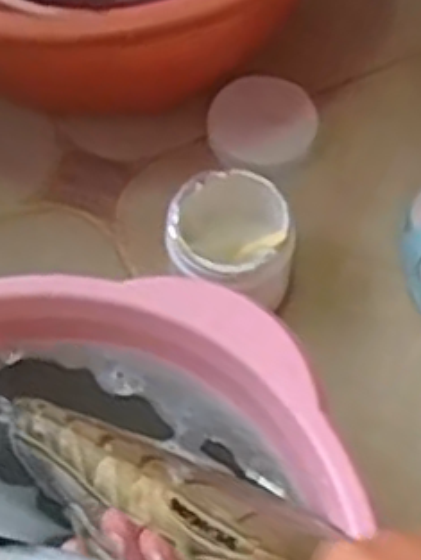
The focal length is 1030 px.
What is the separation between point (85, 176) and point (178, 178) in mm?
73

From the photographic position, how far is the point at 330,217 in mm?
769

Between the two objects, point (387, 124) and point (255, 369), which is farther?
point (387, 124)

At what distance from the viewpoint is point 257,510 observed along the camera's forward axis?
1.614ft

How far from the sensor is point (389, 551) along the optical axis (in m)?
0.352

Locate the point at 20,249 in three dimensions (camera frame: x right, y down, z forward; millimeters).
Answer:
(-144, -23, 779)

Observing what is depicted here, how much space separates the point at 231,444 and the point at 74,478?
9.5 cm

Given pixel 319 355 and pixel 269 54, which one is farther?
pixel 269 54

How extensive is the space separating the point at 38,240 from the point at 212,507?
0.355 metres

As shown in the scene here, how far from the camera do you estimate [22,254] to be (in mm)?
778

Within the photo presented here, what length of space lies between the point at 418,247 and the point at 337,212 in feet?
0.267

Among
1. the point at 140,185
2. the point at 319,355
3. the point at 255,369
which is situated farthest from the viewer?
the point at 140,185

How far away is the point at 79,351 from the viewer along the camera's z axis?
0.613 meters

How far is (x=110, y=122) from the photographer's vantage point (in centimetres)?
80.6

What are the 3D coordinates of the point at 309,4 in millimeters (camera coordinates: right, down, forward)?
(79, -222, 821)

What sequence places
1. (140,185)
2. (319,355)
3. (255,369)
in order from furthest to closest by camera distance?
(140,185) > (319,355) > (255,369)

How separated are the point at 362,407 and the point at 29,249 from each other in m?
0.275

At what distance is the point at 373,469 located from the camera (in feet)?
2.196

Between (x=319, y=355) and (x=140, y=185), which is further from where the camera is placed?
(x=140, y=185)

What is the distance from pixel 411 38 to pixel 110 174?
0.890 feet

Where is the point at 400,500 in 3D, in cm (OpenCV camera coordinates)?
(12.0, 13.9, 66.1)

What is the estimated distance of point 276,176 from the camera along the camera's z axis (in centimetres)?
77.5

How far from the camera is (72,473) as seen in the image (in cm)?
54.3
